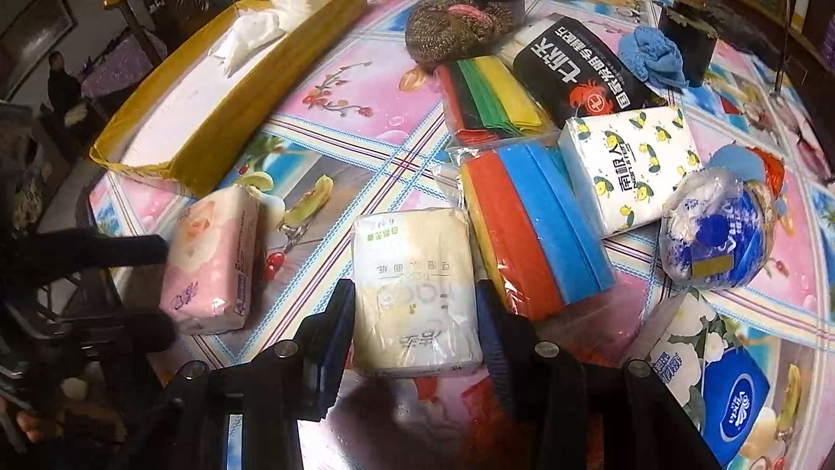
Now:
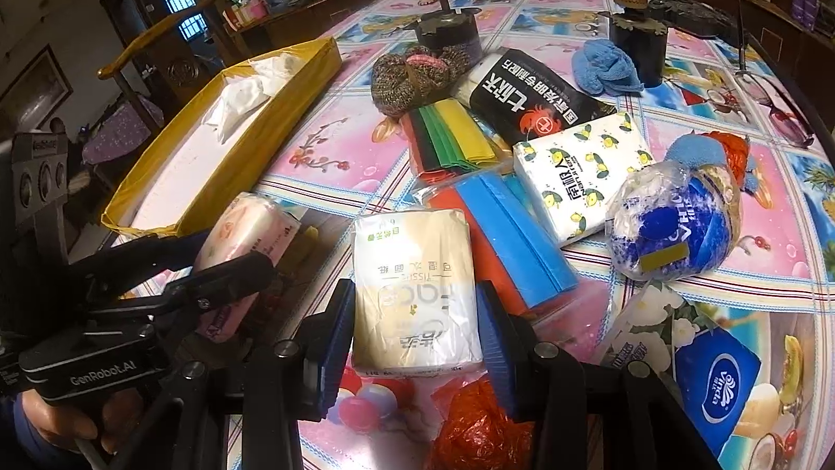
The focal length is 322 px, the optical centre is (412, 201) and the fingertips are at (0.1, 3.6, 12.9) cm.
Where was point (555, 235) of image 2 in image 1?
[600, 226]
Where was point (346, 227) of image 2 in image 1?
[366, 180]
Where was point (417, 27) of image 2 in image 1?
out of view
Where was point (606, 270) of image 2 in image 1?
[646, 268]
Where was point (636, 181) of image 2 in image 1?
[696, 182]
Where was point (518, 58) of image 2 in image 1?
[574, 28]
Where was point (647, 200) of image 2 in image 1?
[705, 204]
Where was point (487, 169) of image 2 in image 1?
[530, 138]
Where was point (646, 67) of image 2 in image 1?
[688, 66]
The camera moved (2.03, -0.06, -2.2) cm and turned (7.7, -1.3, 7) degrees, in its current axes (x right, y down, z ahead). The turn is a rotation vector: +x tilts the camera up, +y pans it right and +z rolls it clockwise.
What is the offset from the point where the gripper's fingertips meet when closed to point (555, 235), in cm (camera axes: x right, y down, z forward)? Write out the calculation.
Match in image 1: (600, 226)
Lens distortion: too large to triangulate
Depth by eye: about 13.6 cm
Right of the camera: about 6.5 cm
Down from the camera: about 1.5 cm
Offset = (right, down, depth) - fingertips = (6.5, 1.5, 13.6) - (0.1, 3.6, 12.9) = (6.4, -2.1, 0.7) cm
Between the fingers? no
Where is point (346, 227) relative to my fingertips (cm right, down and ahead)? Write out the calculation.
Match in image 1: (366, 180)
Lens distortion: small
With the camera's turn undone = (366, 180) rotated by (-7.7, 1.3, -7) degrees = (374, 229)
Parallax in x = 374 - 346 = 28 px
Pixels from centre = 374 - 412 = -38 px
Depth = (focal length * move right - pixels from centre * move ahead) / parallax = (322 * 2.03 - (-38) * (-2.2)) / 28 = (653.66 - 83.6) / 28 = 570.06 / 28 = 20.4 cm
Right of the camera = (x - centre x) * depth / focal length = (346 - 412) * 20.4 / 322 = -4.2 cm
Down from the camera = (y - centre y) * depth / focal length = (227 - 201) * 20.4 / 322 = 1.6 cm
Offset = (right, down, depth) - fingertips = (-4.2, 1.6, 20.4) - (0.1, 3.6, 12.9) = (-4.3, -2.0, 7.5) cm
Between the fingers? no
